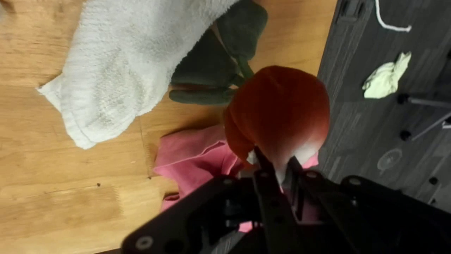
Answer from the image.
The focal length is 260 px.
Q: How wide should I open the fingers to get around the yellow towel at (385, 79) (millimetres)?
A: About 264 mm.
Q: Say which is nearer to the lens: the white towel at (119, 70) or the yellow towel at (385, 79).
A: Should be the white towel.
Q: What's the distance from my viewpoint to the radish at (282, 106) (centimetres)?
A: Maybe 15.3 cm.
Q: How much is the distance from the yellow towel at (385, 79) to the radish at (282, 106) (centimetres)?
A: Somewhere around 145.0 cm.
